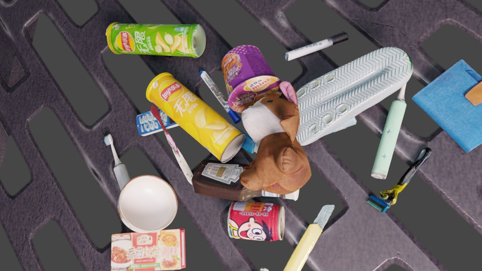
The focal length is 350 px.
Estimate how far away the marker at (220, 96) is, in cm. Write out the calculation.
Edge pixels: (200, 70), (239, 122)
Real size across the view ≈ 13.6 cm
Apparent size = √((239 - 200)² + (122 - 70)²) = 65 px
Depth = focal length × real size / apparent size = 350 × 13.6 / 65 = 73.2 cm
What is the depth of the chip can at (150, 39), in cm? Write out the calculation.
Edge pixels: (106, 38), (206, 41)
Real size across the view ≈ 22.2 cm
Apparent size = √((206 - 106)² + (41 - 38)²) = 100 px
Depth = focal length × real size / apparent size = 350 × 22.2 / 100 = 77.7 cm
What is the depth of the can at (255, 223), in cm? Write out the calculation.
Edge pixels: (227, 221), (284, 221)
Real size across the view ≈ 10.4 cm
Apparent size = 284 - 227 = 57 px
Depth = focal length × real size / apparent size = 350 × 10.4 / 57 = 63.9 cm
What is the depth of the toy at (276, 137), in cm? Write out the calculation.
Edge pixels: (279, 83), (299, 189)
Real size across the view ≈ 18.4 cm
Apparent size = √((299 - 279)² + (189 - 83)²) = 108 px
Depth = focal length × real size / apparent size = 350 × 18.4 / 108 = 59.6 cm
